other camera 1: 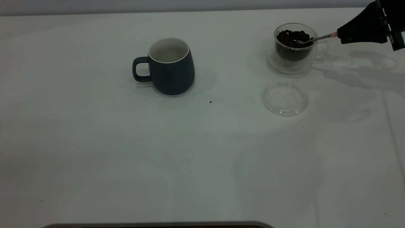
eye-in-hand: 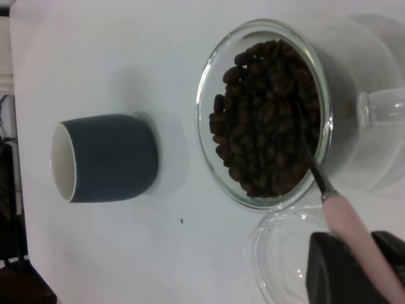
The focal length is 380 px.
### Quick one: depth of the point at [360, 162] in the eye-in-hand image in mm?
232 mm

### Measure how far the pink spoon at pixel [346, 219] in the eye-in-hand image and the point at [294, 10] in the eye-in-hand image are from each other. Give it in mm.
182 mm

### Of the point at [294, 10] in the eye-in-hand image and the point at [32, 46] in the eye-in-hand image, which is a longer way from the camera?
the point at [32, 46] in the eye-in-hand image

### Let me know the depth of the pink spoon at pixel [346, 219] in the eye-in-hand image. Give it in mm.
123 mm

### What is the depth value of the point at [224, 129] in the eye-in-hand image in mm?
226 mm

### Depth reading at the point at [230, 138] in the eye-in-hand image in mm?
223 mm

